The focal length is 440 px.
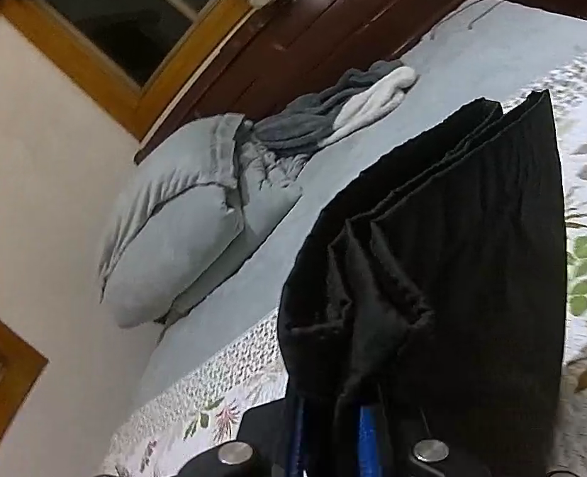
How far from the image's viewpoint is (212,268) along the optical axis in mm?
1436

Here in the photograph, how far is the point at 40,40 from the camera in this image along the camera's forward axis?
6.690 ft

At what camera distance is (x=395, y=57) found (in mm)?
1715

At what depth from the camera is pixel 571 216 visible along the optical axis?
0.394 meters

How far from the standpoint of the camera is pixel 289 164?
1585mm

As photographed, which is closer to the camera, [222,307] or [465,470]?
[465,470]

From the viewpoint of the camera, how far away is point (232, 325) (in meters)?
1.114

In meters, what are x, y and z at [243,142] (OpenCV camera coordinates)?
(-0.187, -0.356, 1.570)

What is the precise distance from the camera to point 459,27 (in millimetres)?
1302

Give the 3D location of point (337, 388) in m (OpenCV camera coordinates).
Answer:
(0.010, 0.034, 0.094)

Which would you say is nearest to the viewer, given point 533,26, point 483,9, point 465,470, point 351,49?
point 465,470

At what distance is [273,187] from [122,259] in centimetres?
60.6

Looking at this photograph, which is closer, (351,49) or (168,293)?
(168,293)

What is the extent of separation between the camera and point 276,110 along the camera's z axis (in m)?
1.973

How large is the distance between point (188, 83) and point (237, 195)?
1.048 m

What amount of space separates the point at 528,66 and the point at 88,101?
2237 millimetres

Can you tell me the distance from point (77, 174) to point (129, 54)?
73.1 centimetres
